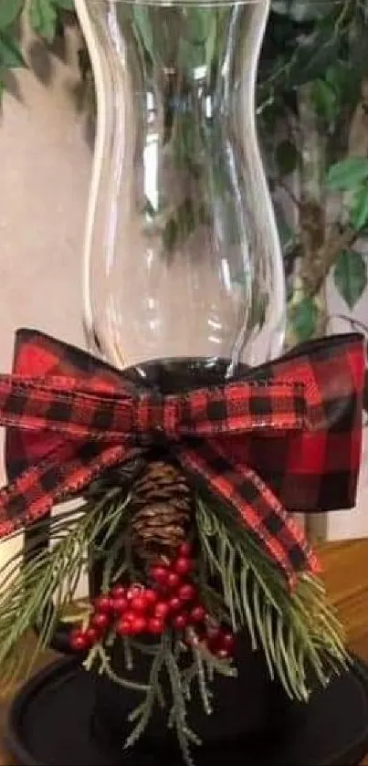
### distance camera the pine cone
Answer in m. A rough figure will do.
That's 1.3 meters.

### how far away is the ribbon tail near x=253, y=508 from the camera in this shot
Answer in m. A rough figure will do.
Depth: 1.3 meters.

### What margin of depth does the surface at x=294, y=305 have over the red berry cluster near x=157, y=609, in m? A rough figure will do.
Just about 0.6 meters.

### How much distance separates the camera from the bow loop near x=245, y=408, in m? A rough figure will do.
The camera is 1.3 meters from the bow loop near x=245, y=408.

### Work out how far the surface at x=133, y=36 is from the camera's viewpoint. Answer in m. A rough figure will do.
That's 1.4 meters.

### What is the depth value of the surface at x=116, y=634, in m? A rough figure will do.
Its depth is about 1.3 meters.

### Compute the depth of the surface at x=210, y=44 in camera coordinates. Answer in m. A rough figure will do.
I'd say 1.4 meters.

